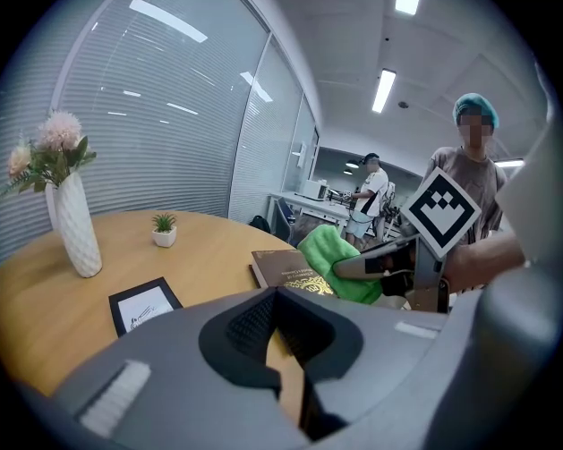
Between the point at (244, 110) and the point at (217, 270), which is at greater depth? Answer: The point at (244, 110).
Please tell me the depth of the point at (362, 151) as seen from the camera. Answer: 121.5 inches.
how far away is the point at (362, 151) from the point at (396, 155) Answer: 36.1 inches.
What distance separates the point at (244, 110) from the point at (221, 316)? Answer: 49.1 inches.
